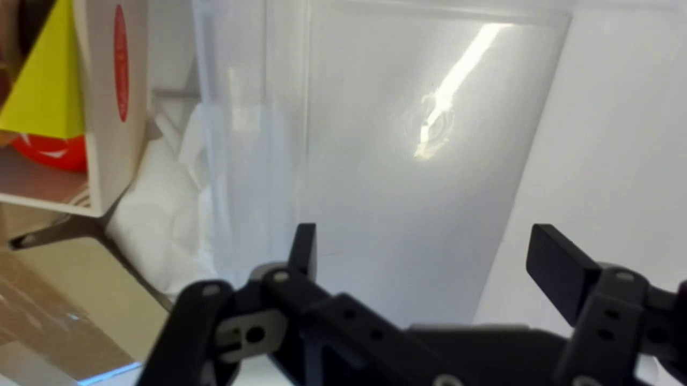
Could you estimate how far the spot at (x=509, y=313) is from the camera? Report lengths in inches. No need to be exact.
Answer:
13 inches
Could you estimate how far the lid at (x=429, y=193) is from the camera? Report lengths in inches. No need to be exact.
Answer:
10 inches
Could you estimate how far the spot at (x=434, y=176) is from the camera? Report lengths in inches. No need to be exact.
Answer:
10 inches
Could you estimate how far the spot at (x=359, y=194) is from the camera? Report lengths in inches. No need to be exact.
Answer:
10 inches
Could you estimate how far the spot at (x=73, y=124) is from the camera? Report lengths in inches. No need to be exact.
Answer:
6 inches
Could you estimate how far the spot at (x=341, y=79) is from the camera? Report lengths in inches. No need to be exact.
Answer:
9 inches
